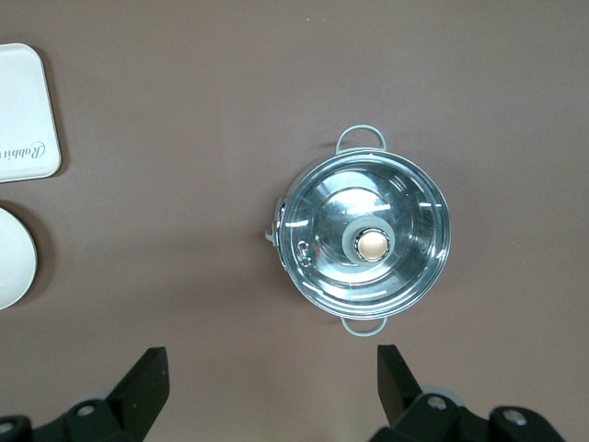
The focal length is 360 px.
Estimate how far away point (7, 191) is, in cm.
62.3
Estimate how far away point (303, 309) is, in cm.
64.7
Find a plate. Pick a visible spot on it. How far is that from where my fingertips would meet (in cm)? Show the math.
Where the fingertips would meet: at (273, 352), depth ~ 16.4 cm
Plate: at (17, 246), depth ~ 63.3 cm
Forward = object depth - fingertip depth = 63.3 - 16.4 = 46.9 cm
Right of the fingertips ~ -49.1 cm
Down from the fingertips ~ -1.7 cm
Straight-line distance = sqrt(forward**2 + right**2 + down**2) = sqrt(46.9**2 + (-49.1)**2 + (-1.7)**2) = 67.9 cm
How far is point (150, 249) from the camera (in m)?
0.634
